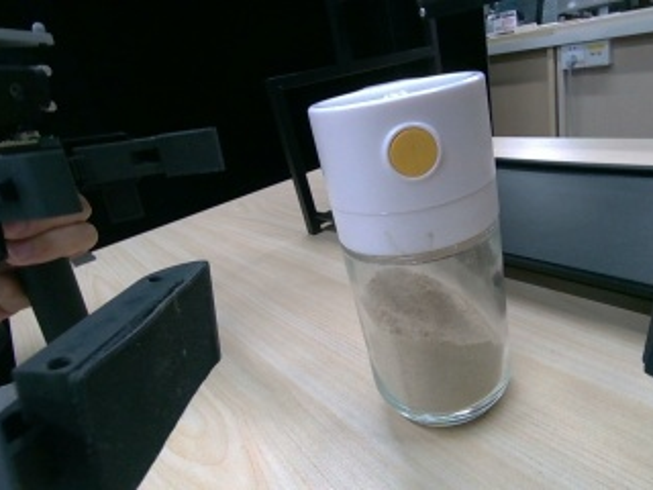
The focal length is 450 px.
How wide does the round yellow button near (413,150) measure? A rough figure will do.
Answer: ~16 millimetres
